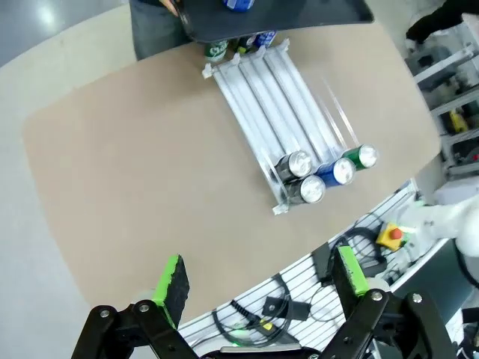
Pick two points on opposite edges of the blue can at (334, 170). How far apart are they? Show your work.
Actual size ≈ 4.7 cm
Edge pixels: (332, 162), (340, 185)
Size in the image = √((340 - 332)² + (185 - 162)²) = 24 px
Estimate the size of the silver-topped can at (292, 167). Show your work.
Actual size ≈ 7.5 cm
Edge pixels: (277, 174), (311, 159)
Size in the image = √((311 - 277)² + (174 - 159)²) = 37 px
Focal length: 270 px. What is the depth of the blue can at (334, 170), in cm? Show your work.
Depth = focal length × actual size / size in the image = 270 × 4.7 / 24 = 52.9 cm
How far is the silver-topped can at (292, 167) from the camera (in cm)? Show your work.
Depth = focal length × actual size / size in the image = 270 × 7.5 / 37 = 54.7 cm
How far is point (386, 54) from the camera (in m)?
0.77
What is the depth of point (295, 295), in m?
0.77
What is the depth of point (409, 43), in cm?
192.7
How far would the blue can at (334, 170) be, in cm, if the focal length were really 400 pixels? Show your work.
Depth = focal length × actual size / size in the image = 400 × 4.7 / 24 = 78.3 cm
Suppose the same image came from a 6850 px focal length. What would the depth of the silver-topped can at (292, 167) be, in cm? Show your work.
Depth = focal length × actual size / size in the image = 6850 × 7.5 / 37 = 1388.5 cm
